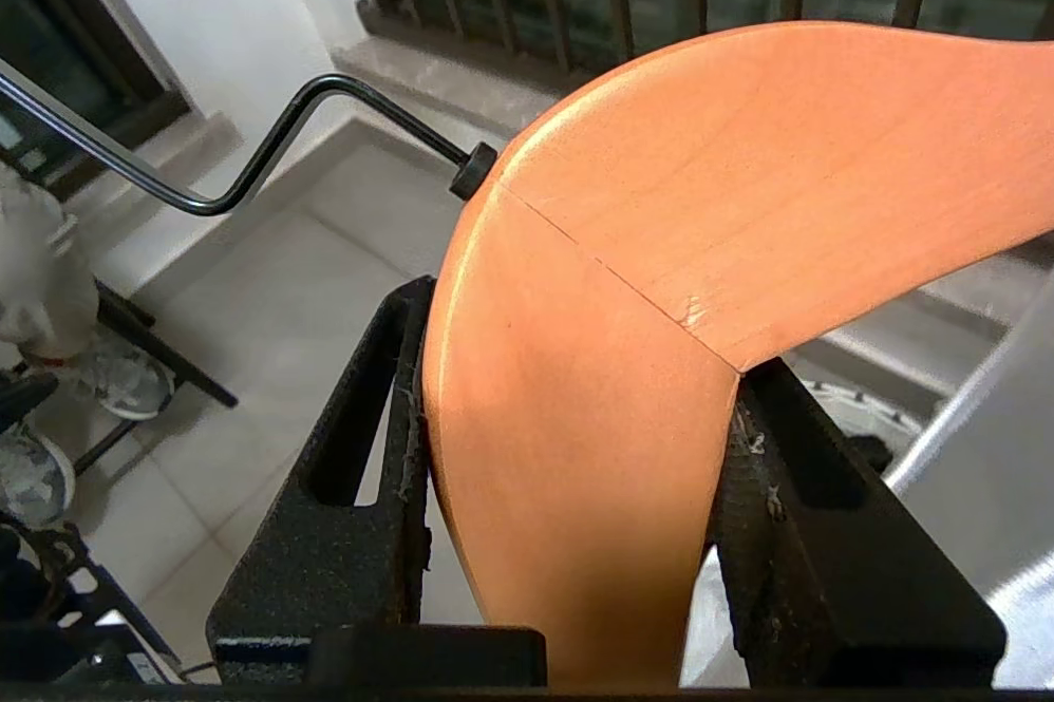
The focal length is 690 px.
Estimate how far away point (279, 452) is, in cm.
124.3
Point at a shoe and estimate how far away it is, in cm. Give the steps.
Position in the image: (129, 381)
Opposite edges: (103, 408), (142, 352)
Apparent size = √((142 - 103)² + (408 - 352)²) = 68 px
Actual size ≈ 11.4 cm
Distance = focal length · actual size / apparent size = 690 · 11.4 / 68 = 115.7 cm
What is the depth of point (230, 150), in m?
1.500
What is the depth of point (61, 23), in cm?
131.4
